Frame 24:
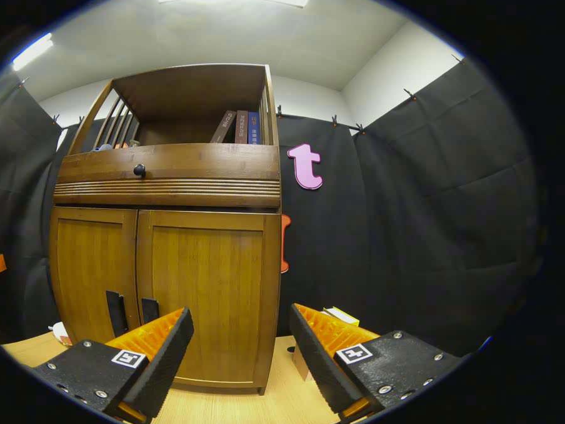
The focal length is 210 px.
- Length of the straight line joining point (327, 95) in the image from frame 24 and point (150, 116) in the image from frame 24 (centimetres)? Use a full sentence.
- The vector from point (327, 95) in the image from frame 24 to point (150, 116) in the image from frame 24 has a length of 217.5cm.
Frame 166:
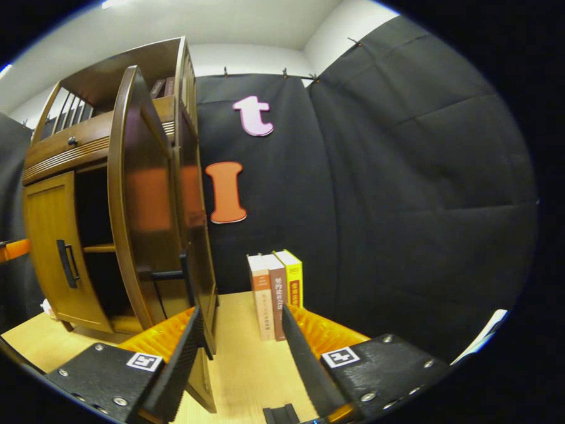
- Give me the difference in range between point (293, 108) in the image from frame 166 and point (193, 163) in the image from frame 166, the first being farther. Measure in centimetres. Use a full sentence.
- Subtracting the depth of point (193, 163) in the image from frame 166 from that of point (293, 108) in the image from frame 166 gives 45.2cm.
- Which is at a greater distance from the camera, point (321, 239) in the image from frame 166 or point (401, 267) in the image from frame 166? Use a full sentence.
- Between point (401, 267) in the image from frame 166 and point (321, 239) in the image from frame 166, the one that lies farther from the camera is point (321, 239) in the image from frame 166.
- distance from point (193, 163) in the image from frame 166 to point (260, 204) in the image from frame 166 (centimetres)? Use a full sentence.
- In the real scene, point (193, 163) in the image from frame 166 and point (260, 204) in the image from frame 166 are separated by 42.8cm, point to point.
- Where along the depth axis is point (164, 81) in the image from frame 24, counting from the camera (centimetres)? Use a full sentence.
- The camera sees point (164, 81) in the image from frame 24 at a depth of 50.6cm.
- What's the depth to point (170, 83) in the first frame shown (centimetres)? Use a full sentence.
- Point (170, 83) in the first frame shown lies at roughly 52.5cm from the camera.
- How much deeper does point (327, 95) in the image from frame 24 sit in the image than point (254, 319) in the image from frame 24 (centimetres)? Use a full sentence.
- Point (327, 95) in the image from frame 24 is farther from the camera than point (254, 319) in the image from frame 24 by 173.6cm.
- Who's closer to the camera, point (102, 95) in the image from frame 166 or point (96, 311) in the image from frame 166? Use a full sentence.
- For point (102, 95) in the image from frame 166 versus point (96, 311) in the image from frame 166, closer to the camera is point (96, 311) in the image from frame 166.
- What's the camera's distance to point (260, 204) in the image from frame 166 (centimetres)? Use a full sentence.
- In camera coordinates, point (260, 204) in the image from frame 166 has a depth of 92.2cm.
